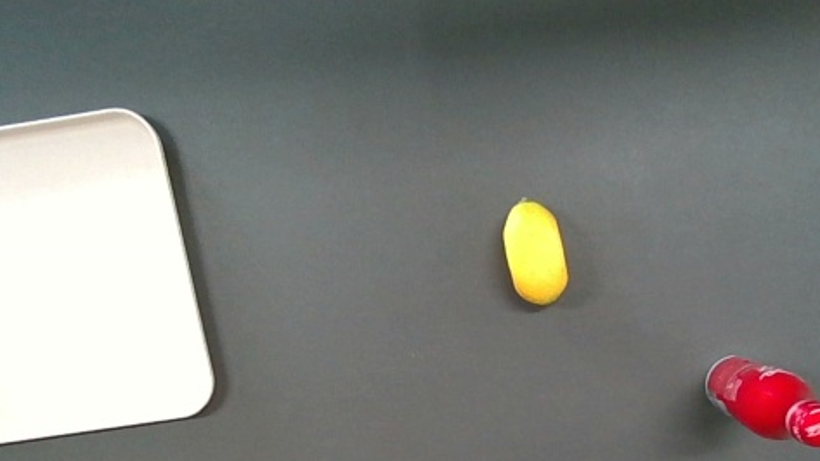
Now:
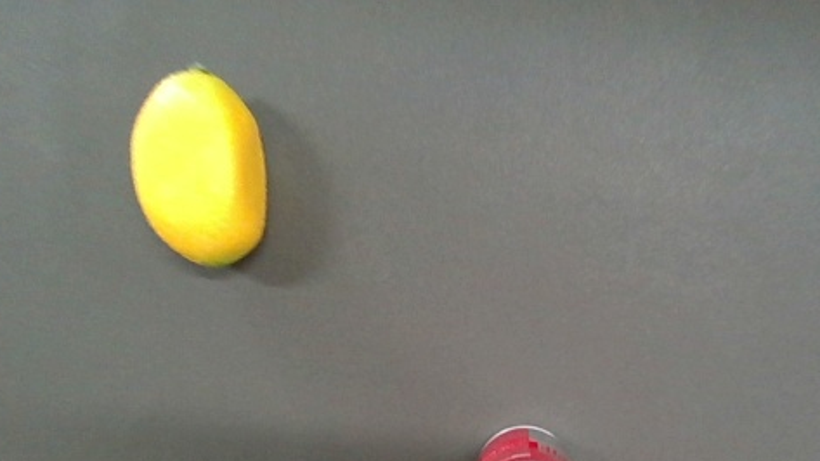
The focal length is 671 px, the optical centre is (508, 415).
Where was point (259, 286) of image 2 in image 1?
[564, 311]
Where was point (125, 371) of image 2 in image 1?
[495, 375]
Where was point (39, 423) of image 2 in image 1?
[451, 416]
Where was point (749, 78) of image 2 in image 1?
out of view
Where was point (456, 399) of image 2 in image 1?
[686, 349]
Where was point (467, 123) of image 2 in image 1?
[664, 191]
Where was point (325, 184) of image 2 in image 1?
[591, 244]
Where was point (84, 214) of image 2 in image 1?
[460, 292]
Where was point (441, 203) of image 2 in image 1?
[658, 239]
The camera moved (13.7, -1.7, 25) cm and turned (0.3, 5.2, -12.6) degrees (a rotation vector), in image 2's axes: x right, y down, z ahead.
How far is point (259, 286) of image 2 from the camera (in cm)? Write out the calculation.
Same point in image 1: (564, 311)
Lens distortion: small
Without the rotation = (564, 311) rotated by (-0.3, -5.2, 12.6) degrees = (524, 323)
Parallax in x = 524 − 259 = 265 px
Pixels from centre = 524 − 508 = 16 px
Depth = (focal length × move right − pixels from centre × move ahead) / parallax = (671 × 13.7 − 16 × 25) / 265 = (9192.7 − 400) / 265 = 8792.7 / 265 = 33.2 cm
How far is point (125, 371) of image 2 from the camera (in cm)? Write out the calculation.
Same point in image 1: (495, 375)
Lens distortion: small
Without the rotation = (495, 375) rotated by (-0.3, -5.2, 12.6) degrees = (443, 370)
Parallax in x = 443 − 125 = 318 px
Pixels from centre = 443 − 508 = -65 px
Depth = (focal length × move right − pixels from centre × move ahead) / parallax = (671 × 13.7 − (-65) × 25) / 318 = (9192.7 − (-1625)) / 318 = 10817.7 / 318 = 34.0 cm
